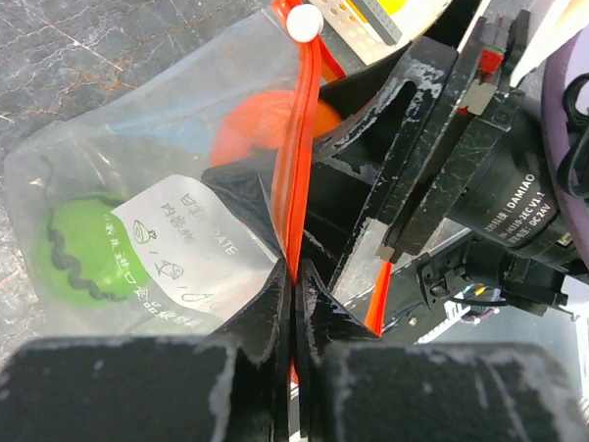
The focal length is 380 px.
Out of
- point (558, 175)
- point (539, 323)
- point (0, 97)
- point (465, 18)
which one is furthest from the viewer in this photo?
point (539, 323)

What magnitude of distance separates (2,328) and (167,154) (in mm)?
187

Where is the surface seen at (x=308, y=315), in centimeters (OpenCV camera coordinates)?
(0.3, 2.2, 9.0)

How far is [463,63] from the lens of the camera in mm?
98

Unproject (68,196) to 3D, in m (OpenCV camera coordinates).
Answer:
(-0.180, -0.020, 0.304)

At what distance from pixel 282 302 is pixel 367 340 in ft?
0.100

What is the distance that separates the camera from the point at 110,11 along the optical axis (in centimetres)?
30.1

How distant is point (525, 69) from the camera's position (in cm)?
11.1

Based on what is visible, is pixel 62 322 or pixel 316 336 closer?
pixel 316 336

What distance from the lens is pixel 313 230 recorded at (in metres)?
0.152

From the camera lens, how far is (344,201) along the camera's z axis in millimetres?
142

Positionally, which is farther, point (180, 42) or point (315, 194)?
point (180, 42)

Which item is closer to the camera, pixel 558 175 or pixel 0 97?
pixel 558 175

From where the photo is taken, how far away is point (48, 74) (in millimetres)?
289

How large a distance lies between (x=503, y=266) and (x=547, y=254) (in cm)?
37.8

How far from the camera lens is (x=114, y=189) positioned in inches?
12.54

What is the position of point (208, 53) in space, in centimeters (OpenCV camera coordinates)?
(-7.7, -15.1, 34.1)

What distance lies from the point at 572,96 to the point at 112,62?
0.314m

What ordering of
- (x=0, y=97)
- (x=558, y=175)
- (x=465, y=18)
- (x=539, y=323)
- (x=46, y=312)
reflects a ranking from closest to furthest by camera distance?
(x=558, y=175) → (x=465, y=18) → (x=0, y=97) → (x=46, y=312) → (x=539, y=323)

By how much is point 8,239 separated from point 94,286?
72mm

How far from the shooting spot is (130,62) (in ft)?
1.028

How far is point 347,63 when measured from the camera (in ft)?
1.343

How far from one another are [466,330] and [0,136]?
60.6cm
